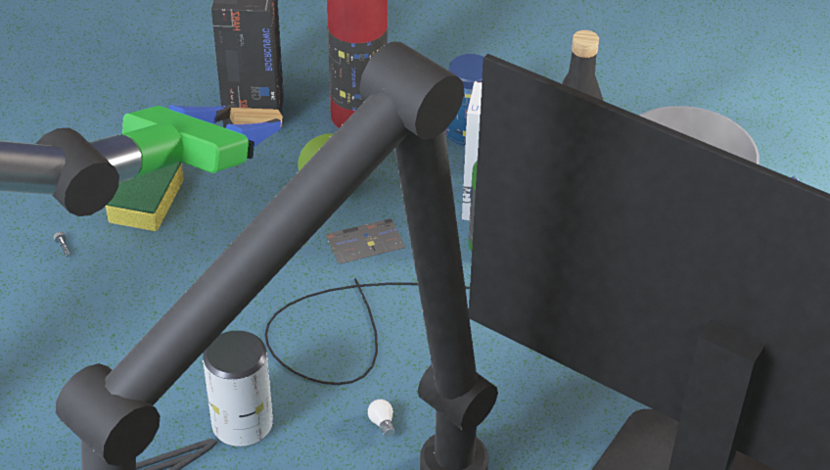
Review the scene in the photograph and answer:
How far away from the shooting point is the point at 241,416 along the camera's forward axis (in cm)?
156.4

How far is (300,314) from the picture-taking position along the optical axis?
1741mm

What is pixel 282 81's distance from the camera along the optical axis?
199.5 cm

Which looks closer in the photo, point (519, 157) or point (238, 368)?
point (519, 157)

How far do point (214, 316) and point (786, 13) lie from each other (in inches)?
51.56

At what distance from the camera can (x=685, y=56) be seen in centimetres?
209.5

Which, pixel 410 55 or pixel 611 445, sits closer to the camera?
pixel 410 55

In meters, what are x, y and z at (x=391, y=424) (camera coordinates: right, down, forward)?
(-0.025, 0.204, 1.608)

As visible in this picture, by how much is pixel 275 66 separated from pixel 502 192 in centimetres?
57.3

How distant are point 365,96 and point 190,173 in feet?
2.64

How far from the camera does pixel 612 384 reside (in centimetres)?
151.0

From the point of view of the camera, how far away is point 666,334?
4.653ft

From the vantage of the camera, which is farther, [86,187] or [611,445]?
[611,445]

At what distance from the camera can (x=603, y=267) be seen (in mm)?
1411

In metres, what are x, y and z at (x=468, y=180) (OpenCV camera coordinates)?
(0.065, -0.066, 1.808)

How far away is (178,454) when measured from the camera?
1.59 meters

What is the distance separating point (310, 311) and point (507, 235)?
0.36 meters

